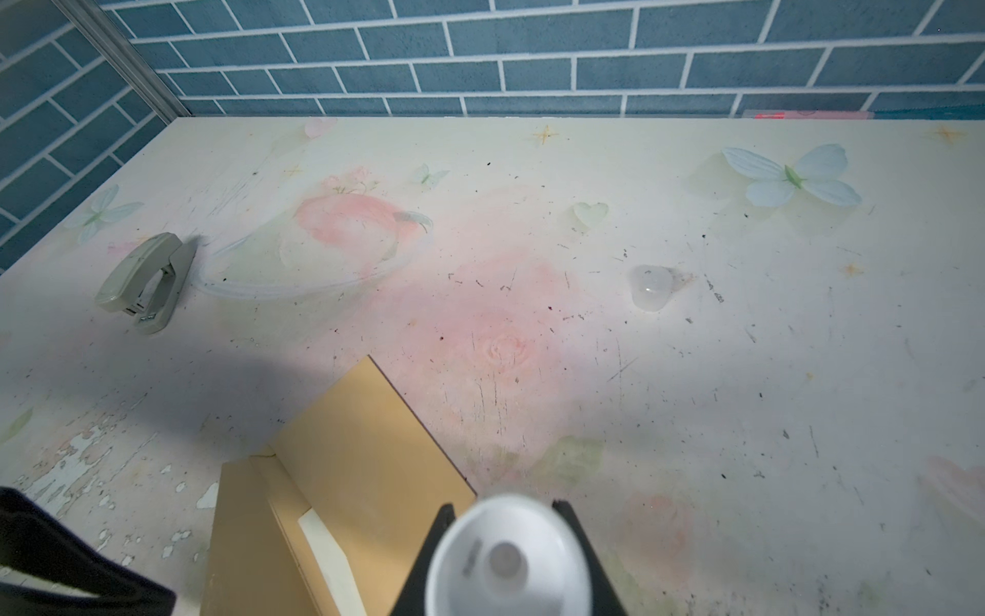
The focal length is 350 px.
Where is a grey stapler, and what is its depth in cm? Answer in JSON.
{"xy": [162, 255], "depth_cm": 36.6}
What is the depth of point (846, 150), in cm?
33.3
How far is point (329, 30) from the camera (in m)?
0.46
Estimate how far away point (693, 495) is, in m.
0.21
